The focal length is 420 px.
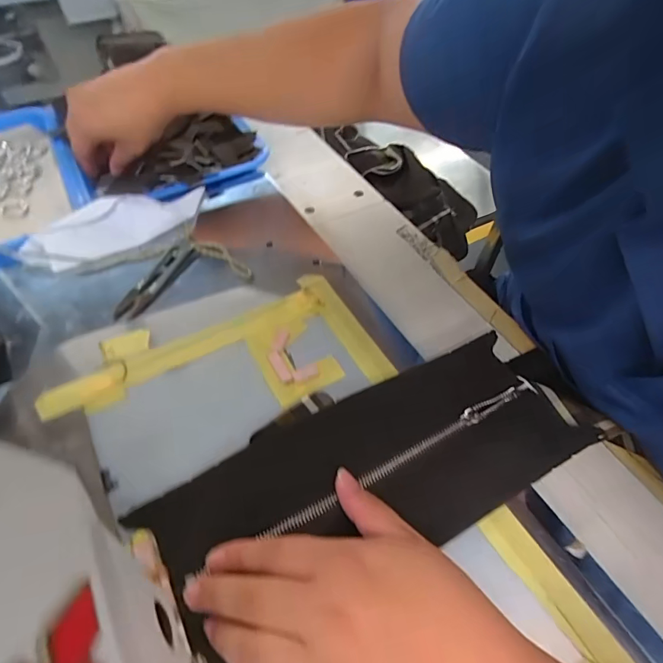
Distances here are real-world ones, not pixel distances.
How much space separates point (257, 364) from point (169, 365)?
0.072 m

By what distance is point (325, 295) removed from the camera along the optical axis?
0.392 metres

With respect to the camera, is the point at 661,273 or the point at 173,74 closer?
the point at 661,273

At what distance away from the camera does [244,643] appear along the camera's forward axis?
0.211 metres

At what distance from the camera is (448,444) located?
31.1 cm

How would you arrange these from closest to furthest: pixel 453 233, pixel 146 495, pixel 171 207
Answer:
pixel 146 495 < pixel 171 207 < pixel 453 233

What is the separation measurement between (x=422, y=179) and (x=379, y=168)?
0.070 m

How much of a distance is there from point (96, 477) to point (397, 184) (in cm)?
49.2

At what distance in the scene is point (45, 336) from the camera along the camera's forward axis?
368 millimetres

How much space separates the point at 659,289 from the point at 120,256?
436 mm

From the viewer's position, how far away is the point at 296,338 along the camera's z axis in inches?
14.42

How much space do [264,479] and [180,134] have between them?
0.435m

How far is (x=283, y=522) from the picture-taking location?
0.275 meters

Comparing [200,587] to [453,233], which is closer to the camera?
[200,587]

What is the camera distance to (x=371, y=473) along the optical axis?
0.969 feet

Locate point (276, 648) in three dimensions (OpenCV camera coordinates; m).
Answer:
(-0.026, 0.153, 0.205)

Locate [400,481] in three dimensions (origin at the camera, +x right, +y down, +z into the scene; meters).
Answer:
(0.048, 0.105, 0.296)

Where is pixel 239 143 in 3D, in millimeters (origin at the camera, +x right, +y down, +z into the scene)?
(-115, -234, 528)

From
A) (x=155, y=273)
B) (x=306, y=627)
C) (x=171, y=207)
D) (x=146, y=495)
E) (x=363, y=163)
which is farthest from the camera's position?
(x=363, y=163)

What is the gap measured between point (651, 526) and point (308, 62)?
19.50 inches

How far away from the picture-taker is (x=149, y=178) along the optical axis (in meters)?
0.497

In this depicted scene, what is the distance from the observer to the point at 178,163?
1.590 feet
